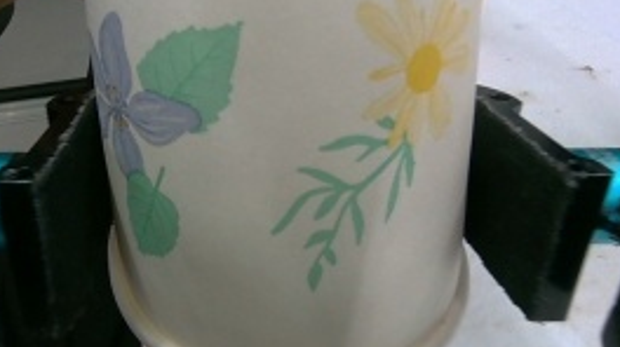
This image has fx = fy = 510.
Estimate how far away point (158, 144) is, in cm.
7.8
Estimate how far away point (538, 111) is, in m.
0.28
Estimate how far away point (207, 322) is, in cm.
8.8
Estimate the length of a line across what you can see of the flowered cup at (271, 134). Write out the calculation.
Physical size ≈ 6.1 cm
Opposite edges: (104, 134), (468, 134)
Size in pixels = 468 - 104 = 364 px
